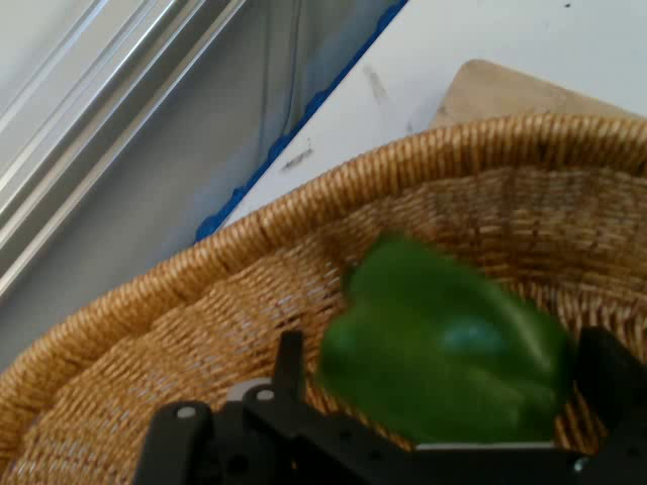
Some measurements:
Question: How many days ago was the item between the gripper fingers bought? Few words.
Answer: Can't tell from a photo.

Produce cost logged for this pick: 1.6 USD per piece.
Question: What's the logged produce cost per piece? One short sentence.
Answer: The logged cost is 1.6 USD per piece.

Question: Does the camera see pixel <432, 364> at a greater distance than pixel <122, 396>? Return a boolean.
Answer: False

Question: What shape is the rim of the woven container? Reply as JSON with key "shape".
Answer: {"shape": "curved"}

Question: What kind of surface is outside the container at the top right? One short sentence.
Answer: It's a white surface with a few dark marks and a blue edge.

